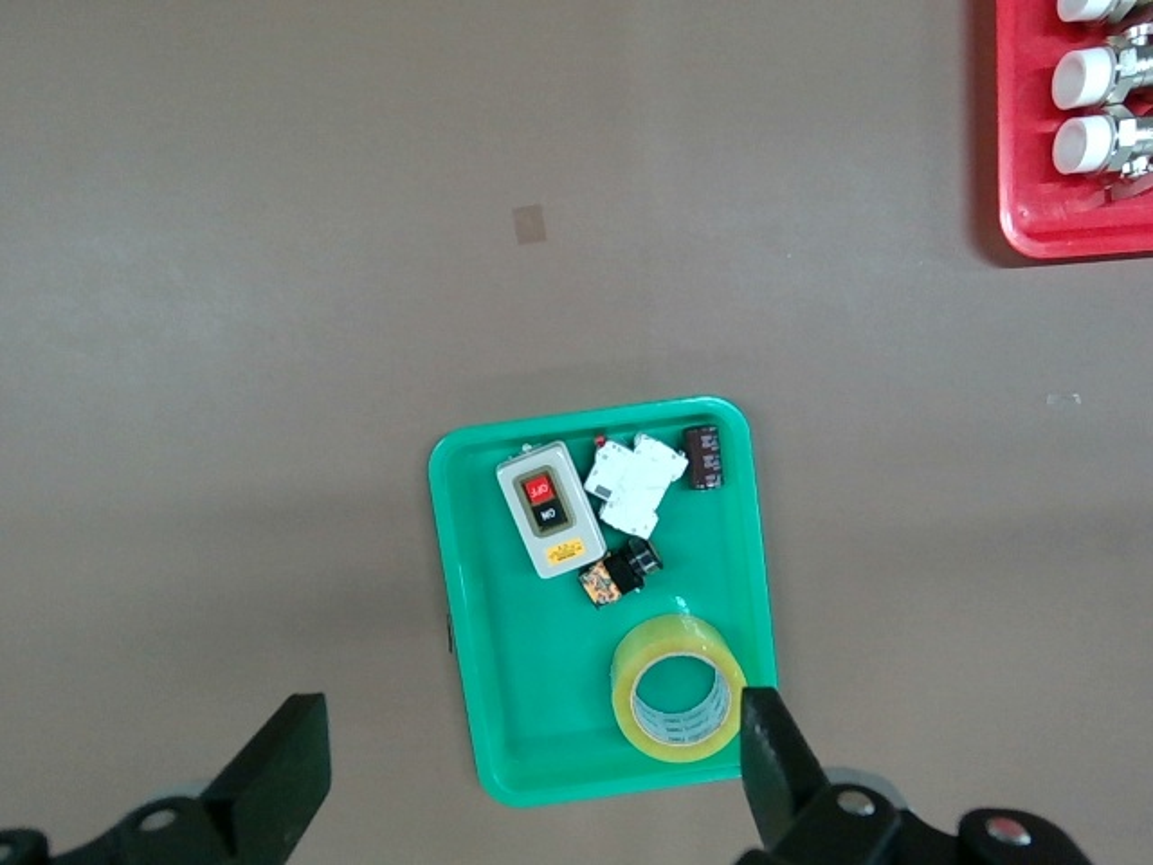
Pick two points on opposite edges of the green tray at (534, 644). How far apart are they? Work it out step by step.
True span ≈ 26.5 cm
Edge pixels: (450, 623), (766, 580)
Apparent span = √((766 - 450)² + (623 - 580)²) = 319 px
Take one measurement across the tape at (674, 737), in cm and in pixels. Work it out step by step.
True span ≈ 11.9 cm
Edge pixels: (679, 615), (679, 761)
Apparent span = 761 - 615 = 146 px
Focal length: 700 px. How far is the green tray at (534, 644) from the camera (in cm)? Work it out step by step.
Distance = focal length · true span / apparent span = 700 · 26.5 / 319 = 58.2 cm
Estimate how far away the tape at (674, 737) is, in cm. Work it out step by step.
Distance = focal length · true span / apparent span = 700 · 11.9 / 146 = 57.1 cm
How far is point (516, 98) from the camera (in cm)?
55.8
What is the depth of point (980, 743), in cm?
62.6
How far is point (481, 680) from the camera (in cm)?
59.2
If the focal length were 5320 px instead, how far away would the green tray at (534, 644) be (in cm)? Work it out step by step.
Distance = focal length · true span / apparent span = 5320 · 26.5 / 319 = 441.9 cm
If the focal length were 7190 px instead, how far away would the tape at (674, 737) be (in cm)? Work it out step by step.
Distance = focal length · true span / apparent span = 7190 · 11.9 / 146 = 586.0 cm
